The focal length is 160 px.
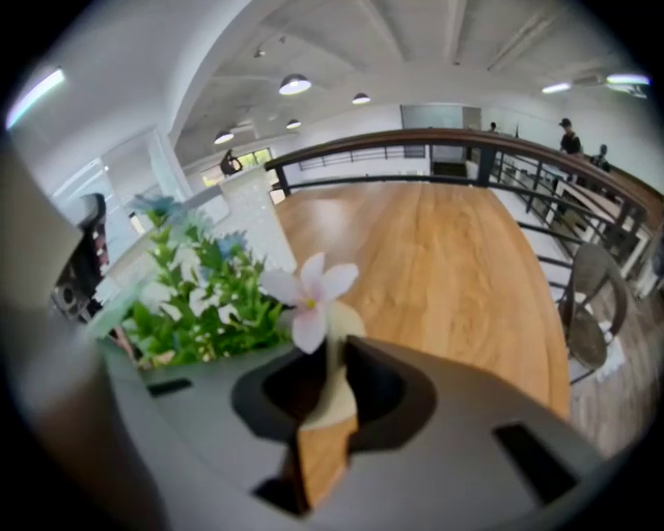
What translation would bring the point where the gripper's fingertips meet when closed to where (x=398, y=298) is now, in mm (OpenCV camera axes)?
(102, 7, 118)

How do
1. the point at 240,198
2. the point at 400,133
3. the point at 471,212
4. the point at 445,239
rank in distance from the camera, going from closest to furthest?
1. the point at 240,198
2. the point at 445,239
3. the point at 471,212
4. the point at 400,133

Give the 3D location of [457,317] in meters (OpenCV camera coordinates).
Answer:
(0.165, 0.081, 0.174)

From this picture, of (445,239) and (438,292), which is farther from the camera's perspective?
(445,239)

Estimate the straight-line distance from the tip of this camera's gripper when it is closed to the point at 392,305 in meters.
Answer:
0.14

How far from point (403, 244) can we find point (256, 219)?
11.06 inches

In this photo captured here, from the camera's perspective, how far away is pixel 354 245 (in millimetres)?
350

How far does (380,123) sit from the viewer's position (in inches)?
181.61

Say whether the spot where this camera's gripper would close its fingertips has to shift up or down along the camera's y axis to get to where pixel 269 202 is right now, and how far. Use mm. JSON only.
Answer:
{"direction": "up", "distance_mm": 142}

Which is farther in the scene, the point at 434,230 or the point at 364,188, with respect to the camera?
the point at 364,188

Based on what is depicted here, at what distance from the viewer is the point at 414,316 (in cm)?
19.5

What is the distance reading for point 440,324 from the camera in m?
0.18

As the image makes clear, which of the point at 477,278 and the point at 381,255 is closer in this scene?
the point at 477,278

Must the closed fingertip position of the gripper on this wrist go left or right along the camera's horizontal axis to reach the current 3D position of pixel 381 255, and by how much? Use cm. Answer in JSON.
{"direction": "right", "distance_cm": 9.7}

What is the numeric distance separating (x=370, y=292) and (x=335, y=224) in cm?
26.4

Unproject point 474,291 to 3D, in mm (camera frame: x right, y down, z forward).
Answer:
(214, 52, 191)

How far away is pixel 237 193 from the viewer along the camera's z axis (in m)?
0.17

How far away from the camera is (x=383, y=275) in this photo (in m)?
0.27

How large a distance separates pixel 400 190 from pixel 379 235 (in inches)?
12.65

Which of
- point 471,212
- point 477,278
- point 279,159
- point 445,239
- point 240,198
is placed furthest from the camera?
point 279,159

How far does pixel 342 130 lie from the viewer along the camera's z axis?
5.26 metres

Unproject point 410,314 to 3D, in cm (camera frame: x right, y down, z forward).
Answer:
(10.4, 7.9, 20.0)

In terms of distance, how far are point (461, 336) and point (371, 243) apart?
0.24 metres

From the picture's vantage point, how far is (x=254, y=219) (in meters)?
0.21

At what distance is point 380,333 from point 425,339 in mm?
60

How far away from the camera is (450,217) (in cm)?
34.7

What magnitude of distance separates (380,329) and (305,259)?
0.23m
